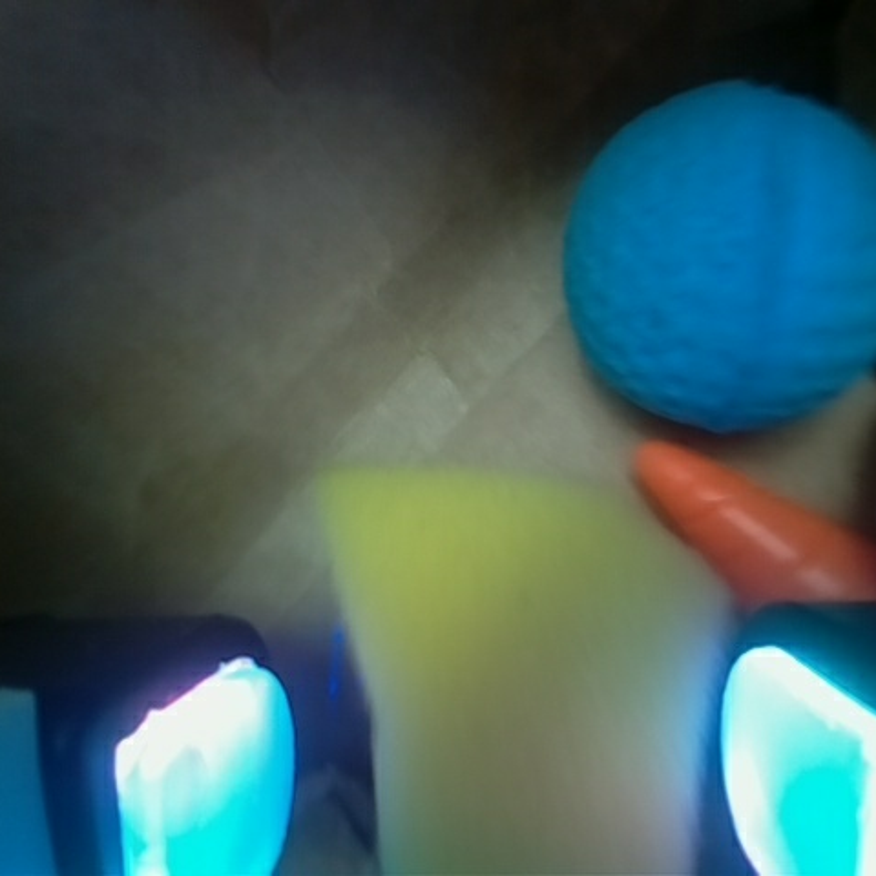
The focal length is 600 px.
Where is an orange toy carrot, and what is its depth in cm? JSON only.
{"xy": [750, 530], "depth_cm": 7.3}
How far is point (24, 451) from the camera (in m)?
0.068
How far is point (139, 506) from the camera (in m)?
0.076
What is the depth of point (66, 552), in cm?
7.3
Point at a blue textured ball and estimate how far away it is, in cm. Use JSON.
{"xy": [741, 256], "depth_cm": 5.6}
